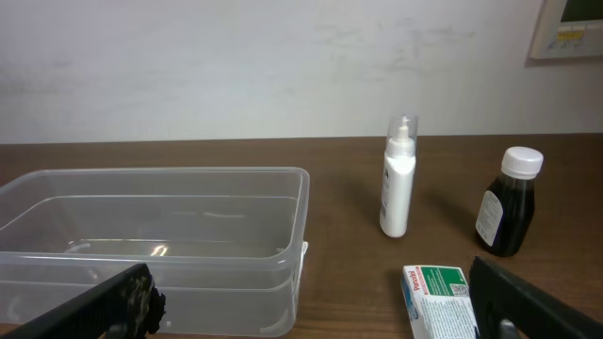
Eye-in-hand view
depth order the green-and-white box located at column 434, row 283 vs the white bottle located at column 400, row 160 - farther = white bottle
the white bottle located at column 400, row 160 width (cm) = 2.8
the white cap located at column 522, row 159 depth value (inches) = 10.8
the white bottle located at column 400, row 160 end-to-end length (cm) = 13.6
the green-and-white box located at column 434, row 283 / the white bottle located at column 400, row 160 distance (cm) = 11.8
